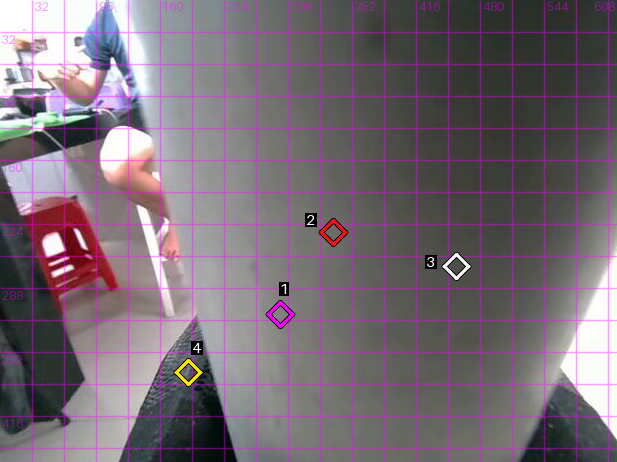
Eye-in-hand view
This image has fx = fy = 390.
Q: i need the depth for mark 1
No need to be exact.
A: Close to 5 centimetres.
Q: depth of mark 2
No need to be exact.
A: 5 centimetres.
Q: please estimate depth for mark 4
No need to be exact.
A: About 7 centimetres from the camera.
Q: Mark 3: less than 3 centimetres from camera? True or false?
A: false
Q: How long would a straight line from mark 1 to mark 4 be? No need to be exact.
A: roughly 2 centimetres
